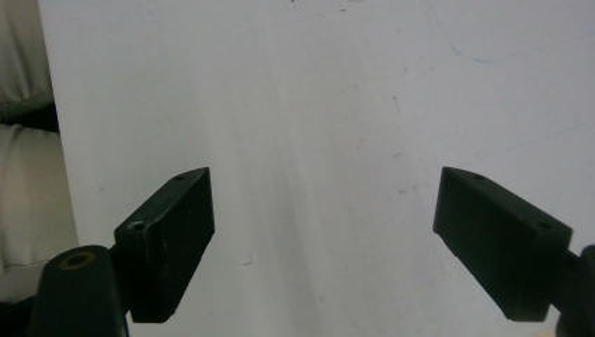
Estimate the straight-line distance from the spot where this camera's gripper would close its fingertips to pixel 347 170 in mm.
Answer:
108

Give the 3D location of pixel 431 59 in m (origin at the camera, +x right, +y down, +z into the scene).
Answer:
(0.108, -0.087, 0.243)

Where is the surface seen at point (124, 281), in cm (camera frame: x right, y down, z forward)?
(-3.8, 2.5, 6.7)

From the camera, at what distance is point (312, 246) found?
8.03 inches

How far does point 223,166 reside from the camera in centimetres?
21.1

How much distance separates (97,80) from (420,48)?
0.806 feet

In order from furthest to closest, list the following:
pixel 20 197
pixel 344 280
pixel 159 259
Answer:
pixel 20 197, pixel 344 280, pixel 159 259

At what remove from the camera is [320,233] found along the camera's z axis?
20.6 cm

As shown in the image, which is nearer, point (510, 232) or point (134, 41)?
point (510, 232)

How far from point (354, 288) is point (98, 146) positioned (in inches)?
7.74

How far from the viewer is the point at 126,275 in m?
0.07

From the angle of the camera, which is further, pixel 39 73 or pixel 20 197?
pixel 39 73

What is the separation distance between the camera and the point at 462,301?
20.4cm

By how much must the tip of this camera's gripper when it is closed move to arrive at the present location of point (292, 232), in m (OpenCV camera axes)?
(-0.012, 0.036, 0.092)

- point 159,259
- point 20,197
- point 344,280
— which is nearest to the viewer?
point 159,259

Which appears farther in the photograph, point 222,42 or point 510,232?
point 222,42

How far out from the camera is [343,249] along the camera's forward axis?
0.674 feet

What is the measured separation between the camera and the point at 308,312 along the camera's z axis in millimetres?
195

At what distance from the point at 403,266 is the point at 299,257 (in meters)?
0.07

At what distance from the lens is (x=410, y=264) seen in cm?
20.7

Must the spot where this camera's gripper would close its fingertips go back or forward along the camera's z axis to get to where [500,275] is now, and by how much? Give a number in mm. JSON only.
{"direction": "back", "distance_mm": 38}

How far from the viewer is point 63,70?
8.51 inches

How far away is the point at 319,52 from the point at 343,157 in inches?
3.35

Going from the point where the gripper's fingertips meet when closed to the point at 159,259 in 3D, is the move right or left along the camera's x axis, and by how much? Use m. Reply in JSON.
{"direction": "left", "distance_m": 0.040}

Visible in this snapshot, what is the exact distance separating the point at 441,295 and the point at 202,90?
0.718 ft

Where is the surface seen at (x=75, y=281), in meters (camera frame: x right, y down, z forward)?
(-0.042, 0.021, 0.057)

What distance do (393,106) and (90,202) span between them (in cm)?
22.2
